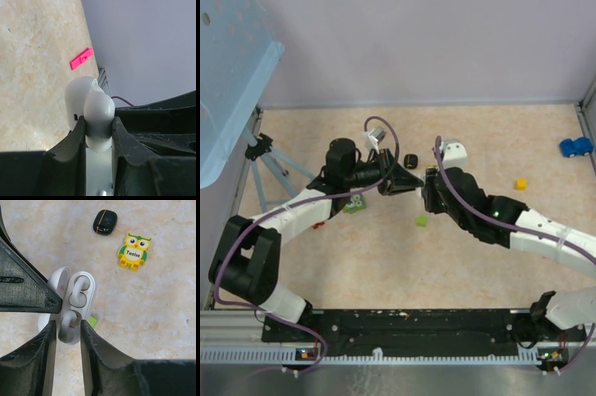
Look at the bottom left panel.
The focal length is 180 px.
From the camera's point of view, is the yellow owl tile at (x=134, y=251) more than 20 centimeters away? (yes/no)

yes

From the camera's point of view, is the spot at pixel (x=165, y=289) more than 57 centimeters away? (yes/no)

no

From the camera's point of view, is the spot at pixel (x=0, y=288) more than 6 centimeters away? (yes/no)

yes

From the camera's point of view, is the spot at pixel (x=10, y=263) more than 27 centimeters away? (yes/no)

no

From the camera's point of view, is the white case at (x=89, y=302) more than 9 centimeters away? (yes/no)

yes

